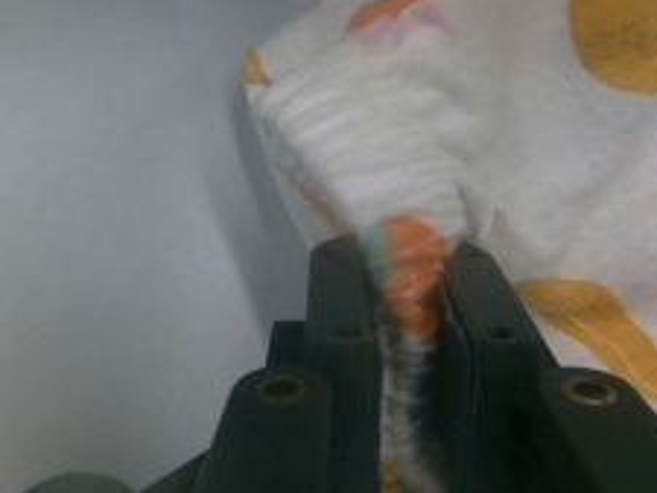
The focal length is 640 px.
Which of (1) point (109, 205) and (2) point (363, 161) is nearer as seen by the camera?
(2) point (363, 161)

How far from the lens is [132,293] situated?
0.121m

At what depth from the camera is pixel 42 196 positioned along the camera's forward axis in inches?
5.02

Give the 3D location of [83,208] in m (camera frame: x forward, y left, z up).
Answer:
(0.127, 0.049, 0.008)

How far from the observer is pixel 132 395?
114 mm

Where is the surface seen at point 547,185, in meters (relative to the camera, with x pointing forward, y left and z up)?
(0.119, -0.041, 0.011)

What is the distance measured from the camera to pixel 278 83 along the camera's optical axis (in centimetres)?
10.6

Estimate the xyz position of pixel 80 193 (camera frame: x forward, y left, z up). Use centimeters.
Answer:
(12.9, 5.0, 1.1)

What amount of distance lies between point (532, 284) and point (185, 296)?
0.064m

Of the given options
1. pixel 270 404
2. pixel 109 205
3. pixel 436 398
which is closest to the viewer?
pixel 270 404

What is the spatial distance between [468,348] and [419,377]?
0.048 feet

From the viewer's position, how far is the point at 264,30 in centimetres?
14.9

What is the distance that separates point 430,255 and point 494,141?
0.104ft

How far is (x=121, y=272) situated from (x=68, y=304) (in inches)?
0.44

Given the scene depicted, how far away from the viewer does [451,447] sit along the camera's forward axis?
8.0cm

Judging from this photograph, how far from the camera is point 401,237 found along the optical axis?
0.093 meters

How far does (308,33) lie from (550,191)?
0.176ft

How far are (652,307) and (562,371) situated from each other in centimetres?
4.8

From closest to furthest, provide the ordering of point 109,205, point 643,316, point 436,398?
point 436,398 → point 643,316 → point 109,205

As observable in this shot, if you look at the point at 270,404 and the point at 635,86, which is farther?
the point at 635,86

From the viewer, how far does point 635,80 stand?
11.8cm

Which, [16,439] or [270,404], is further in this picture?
[16,439]

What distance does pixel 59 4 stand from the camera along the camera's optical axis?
0.483 feet
